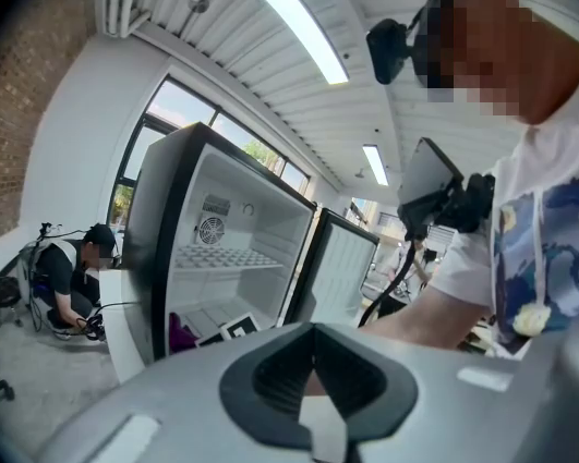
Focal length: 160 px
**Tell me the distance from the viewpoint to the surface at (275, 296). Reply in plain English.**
0.49 metres.

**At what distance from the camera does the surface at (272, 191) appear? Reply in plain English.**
0.34 metres.

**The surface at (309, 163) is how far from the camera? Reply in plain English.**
Maybe 3.48 metres.

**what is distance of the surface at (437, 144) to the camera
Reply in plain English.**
Roughly 1.48 metres from the viewpoint.

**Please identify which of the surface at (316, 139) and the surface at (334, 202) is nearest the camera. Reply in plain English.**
The surface at (316, 139) is closer to the camera.

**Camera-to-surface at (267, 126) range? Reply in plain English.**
Depth: 2.53 metres.

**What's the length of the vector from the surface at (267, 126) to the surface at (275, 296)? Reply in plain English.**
Approximately 2.84 metres.

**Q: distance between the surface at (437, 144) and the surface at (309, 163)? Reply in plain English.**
My estimate is 2.49 metres.

